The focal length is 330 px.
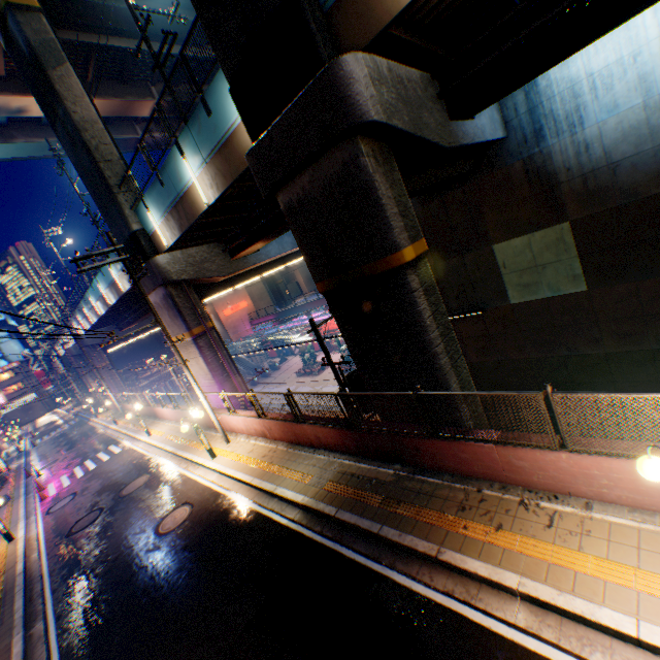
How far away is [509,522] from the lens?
6.06 meters

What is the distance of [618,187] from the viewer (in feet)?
39.1

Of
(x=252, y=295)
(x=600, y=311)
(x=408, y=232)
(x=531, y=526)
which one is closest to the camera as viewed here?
(x=531, y=526)

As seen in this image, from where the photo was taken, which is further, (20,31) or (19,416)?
(19,416)

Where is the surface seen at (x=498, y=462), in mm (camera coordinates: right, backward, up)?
(3413, -6680, -2682)

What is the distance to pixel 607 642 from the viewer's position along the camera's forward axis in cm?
425

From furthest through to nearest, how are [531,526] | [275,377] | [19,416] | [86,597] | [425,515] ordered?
[19,416]
[275,377]
[86,597]
[425,515]
[531,526]

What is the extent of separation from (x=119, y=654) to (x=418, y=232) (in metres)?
12.0

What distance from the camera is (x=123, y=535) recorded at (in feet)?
38.7

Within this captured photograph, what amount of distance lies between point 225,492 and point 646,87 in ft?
63.2

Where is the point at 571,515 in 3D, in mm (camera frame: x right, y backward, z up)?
(4185, -5711, -3203)

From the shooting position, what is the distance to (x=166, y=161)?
1344 cm

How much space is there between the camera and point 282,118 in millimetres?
8109

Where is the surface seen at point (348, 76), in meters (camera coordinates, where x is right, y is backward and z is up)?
(0.38, -6.86, 5.26)

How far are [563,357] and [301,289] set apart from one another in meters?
67.6

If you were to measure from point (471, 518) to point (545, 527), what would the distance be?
4.04ft

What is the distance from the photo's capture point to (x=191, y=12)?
72.1ft

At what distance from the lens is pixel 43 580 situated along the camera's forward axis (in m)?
11.3

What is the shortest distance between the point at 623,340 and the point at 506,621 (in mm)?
13746

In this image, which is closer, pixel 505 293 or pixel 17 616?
pixel 17 616

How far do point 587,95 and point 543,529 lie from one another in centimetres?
1391

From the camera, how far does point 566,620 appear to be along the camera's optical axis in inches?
182

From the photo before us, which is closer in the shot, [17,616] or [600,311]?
[17,616]
